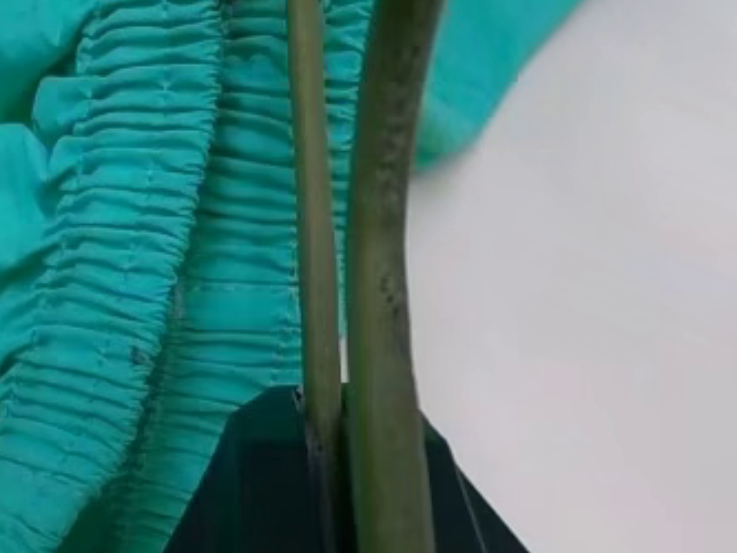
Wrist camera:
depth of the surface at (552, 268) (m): 0.224
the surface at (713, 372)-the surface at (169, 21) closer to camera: surface at (169, 21)
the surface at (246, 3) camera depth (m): 0.114
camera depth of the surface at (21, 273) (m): 0.105
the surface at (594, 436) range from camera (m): 0.216
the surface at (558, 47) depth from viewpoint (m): 0.247
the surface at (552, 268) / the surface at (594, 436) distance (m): 0.042
